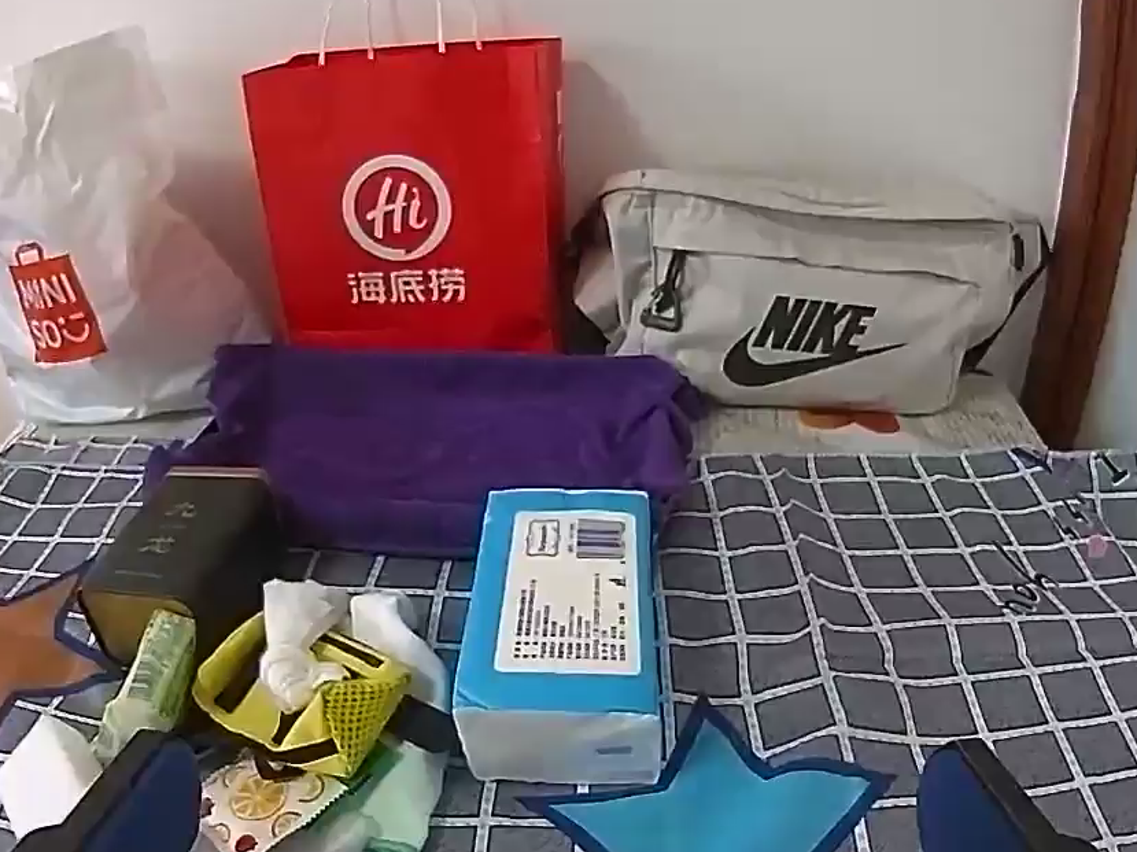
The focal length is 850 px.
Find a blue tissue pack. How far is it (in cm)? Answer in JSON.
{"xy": [554, 681], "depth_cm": 35.9}
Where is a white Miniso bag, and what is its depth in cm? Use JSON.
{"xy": [113, 303], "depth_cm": 56.9}
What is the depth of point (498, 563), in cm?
42.3
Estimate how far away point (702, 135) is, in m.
0.68
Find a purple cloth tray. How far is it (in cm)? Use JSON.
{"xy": [387, 452], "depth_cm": 60.6}
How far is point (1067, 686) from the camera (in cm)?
40.1
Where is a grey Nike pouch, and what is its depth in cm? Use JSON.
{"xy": [767, 291], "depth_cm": 60.9}
